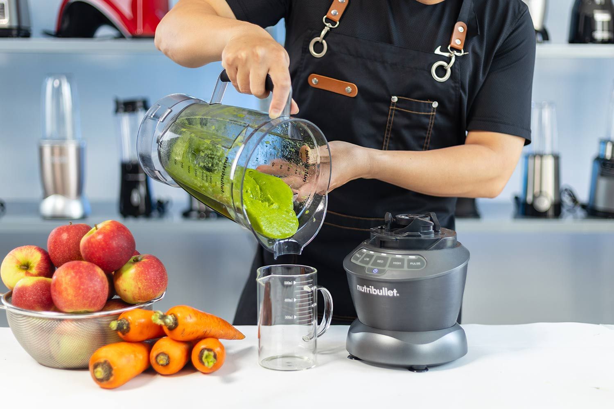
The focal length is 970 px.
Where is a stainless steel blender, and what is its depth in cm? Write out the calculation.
Position in the image: (407, 293)
Endpoints: (403, 366), (412, 215)
Apparent size = √((412 - 403)² + (366 - 215)²) = 151 px
Real size ≈ 19.6 cm
Depth = focal length × real size / apparent size = 970 × 19.6 / 151 = 125.9 cm
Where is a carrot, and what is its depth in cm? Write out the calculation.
Position in the image: (195, 325)
Endpoints: (152, 317), (244, 336)
Apparent size = √((244 - 152)² + (336 - 317)²) = 94 px
Real size ≈ 11.9 cm
Depth = focal length × real size / apparent size = 970 × 11.9 / 94 = 122.8 cm
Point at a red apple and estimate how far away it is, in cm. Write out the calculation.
Position in the image: (79, 287)
Endpoints: (51, 287), (108, 287)
Apparent size = 108 - 51 = 57 px
Real size ≈ 7.2 cm
Depth = focal length × real size / apparent size = 970 × 7.2 / 57 = 122.5 cm
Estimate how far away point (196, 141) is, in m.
1.30
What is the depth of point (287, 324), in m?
1.25
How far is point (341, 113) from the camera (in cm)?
167.0
